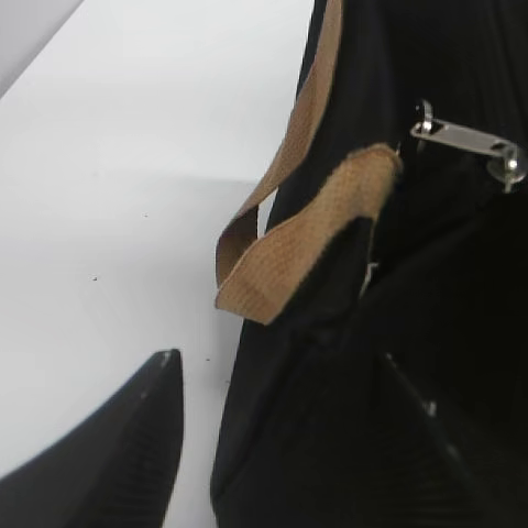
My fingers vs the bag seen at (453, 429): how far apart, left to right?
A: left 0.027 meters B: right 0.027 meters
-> B
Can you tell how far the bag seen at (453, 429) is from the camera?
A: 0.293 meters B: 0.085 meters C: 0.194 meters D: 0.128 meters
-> B
